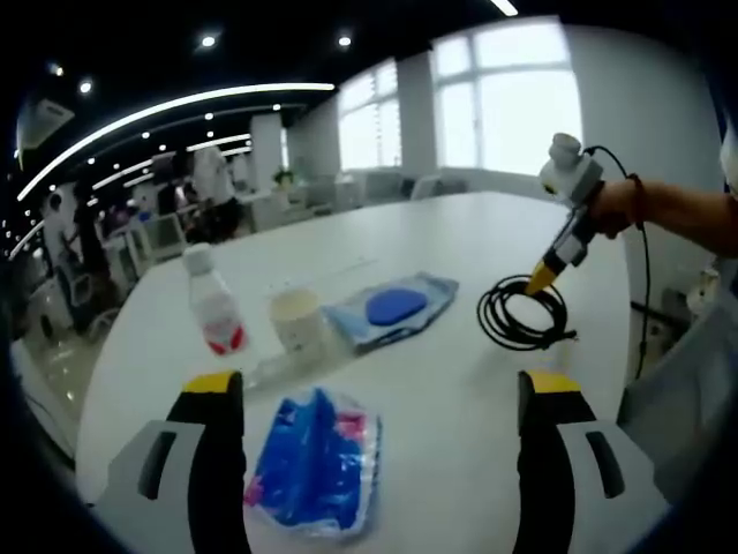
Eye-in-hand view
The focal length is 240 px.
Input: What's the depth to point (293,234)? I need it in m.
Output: Around 0.864 metres.
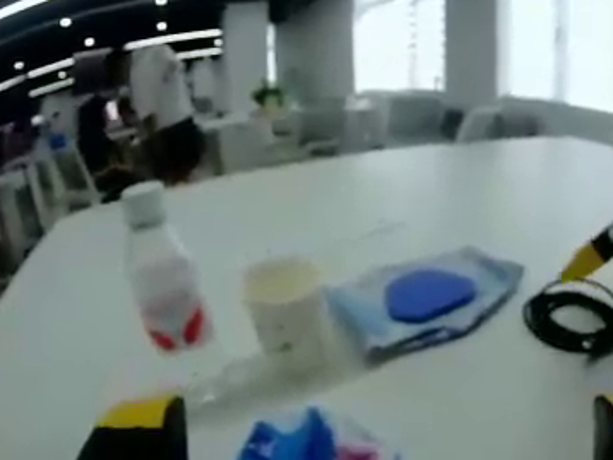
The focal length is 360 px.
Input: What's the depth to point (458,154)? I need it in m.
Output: Around 1.100 metres.
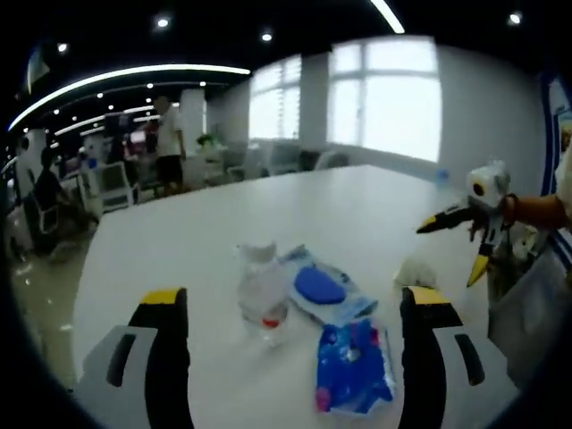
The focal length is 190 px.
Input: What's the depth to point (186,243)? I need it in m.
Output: Around 0.446 metres.
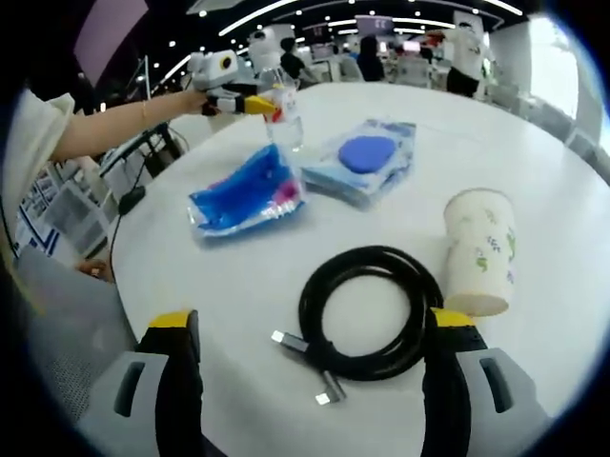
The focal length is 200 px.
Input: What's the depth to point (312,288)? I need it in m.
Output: Around 0.149 metres.
